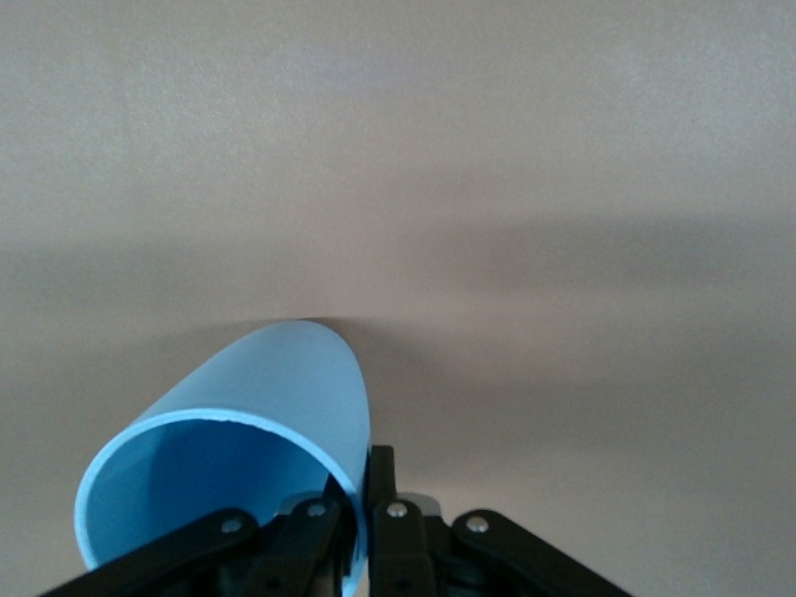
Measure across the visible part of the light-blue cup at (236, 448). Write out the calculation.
True span ≈ 6.4 cm
Edge pixels: (118, 436), (365, 462)
Span in the image = √((365 − 118)² + (462 − 436)²) = 248 px
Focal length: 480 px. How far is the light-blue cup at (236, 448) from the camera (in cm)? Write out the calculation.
Distance from the camera = focal length × true span / span in the image = 480 × 6.4 / 248 = 12.4 cm
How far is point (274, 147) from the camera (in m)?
0.199
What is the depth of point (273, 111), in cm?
19.5
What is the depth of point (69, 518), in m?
0.249
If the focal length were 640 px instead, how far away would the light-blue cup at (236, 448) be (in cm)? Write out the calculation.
Distance from the camera = focal length × true span / span in the image = 640 × 6.4 / 248 = 16.5 cm
